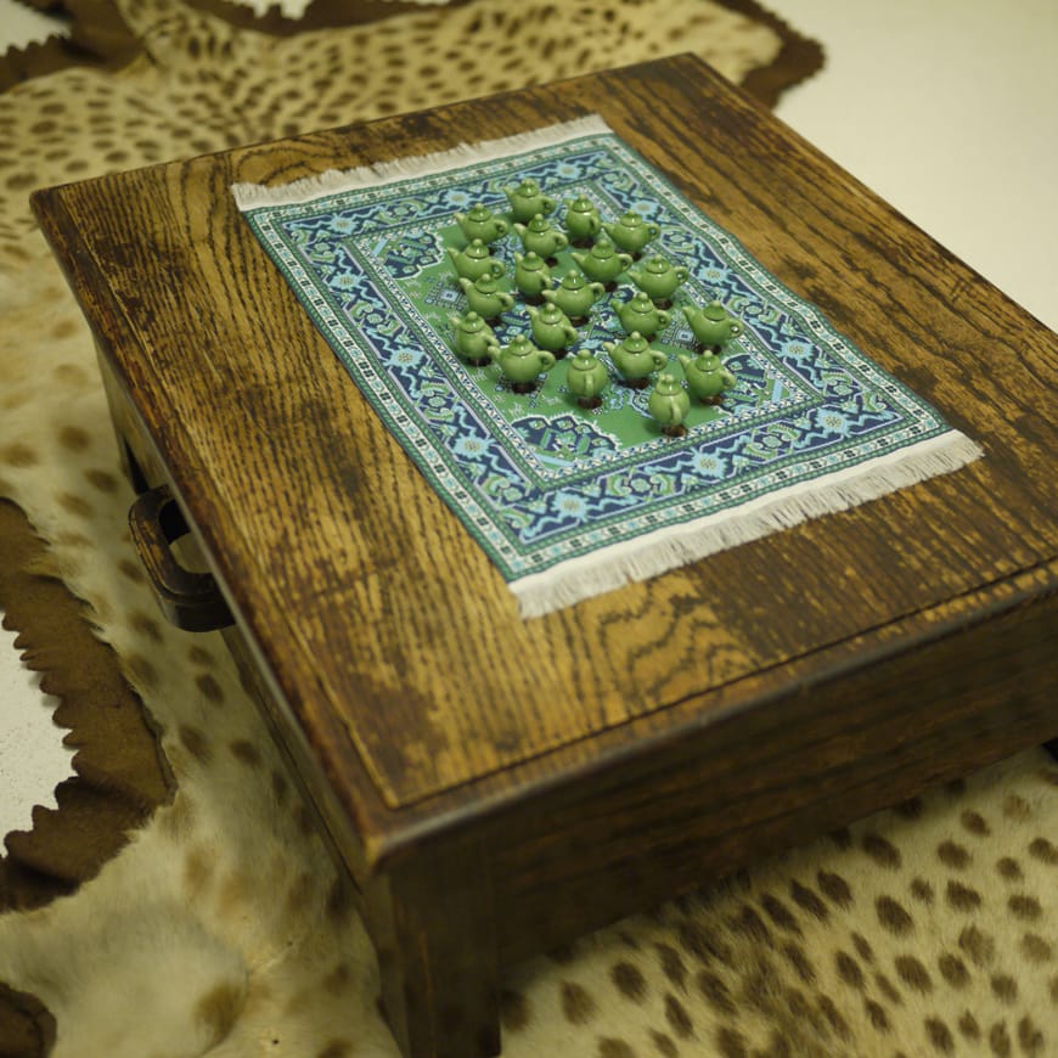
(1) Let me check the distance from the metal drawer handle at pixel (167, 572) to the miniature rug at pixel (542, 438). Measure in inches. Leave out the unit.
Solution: 5.9
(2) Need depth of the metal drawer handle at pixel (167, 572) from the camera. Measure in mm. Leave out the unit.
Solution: 789
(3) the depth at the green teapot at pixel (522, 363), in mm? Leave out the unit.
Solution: 786
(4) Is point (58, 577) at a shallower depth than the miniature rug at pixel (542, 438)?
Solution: No
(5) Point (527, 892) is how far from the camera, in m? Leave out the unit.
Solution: 0.735
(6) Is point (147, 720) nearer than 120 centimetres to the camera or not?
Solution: Yes
